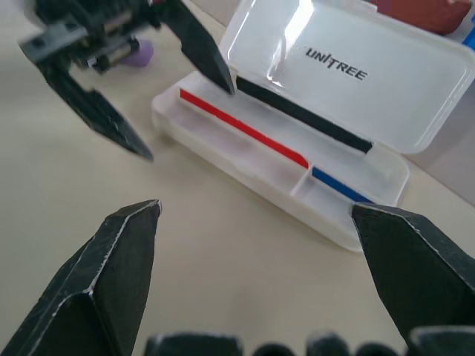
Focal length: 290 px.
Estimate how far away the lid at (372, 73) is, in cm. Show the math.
Actual size ≈ 19.5 cm
Endpoints: (235, 14), (453, 108)
Apparent size = √((453 − 235)² + (108 − 14)²) = 237 px
Distance = focal length × actual size / apparent size = 290 × 19.5 / 237 = 23.9 cm
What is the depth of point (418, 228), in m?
0.070
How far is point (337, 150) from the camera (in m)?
0.238
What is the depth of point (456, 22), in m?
0.346
